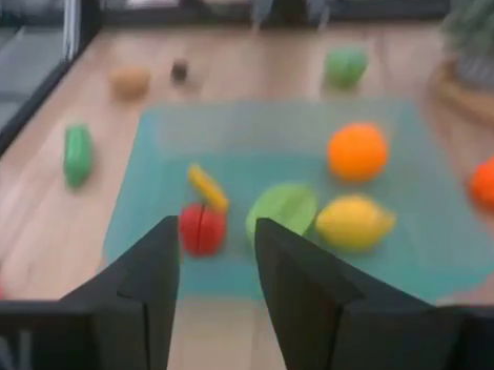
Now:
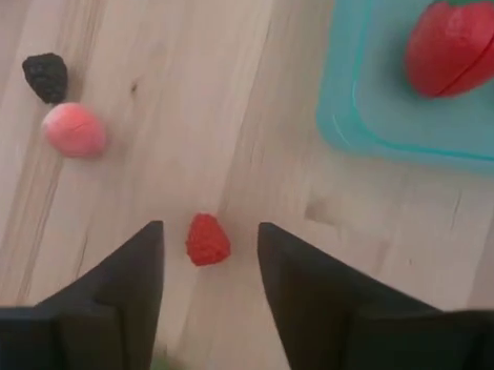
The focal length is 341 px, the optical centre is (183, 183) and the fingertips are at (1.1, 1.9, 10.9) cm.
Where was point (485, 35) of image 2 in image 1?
[196, 217]
